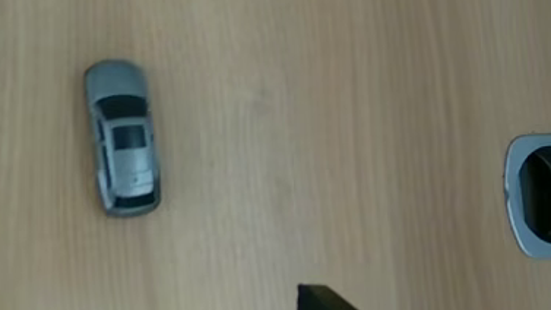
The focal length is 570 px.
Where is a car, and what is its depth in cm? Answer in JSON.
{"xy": [117, 87], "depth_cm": 23.9}
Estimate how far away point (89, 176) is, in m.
0.249
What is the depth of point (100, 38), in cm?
25.7
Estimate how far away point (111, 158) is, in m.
0.231
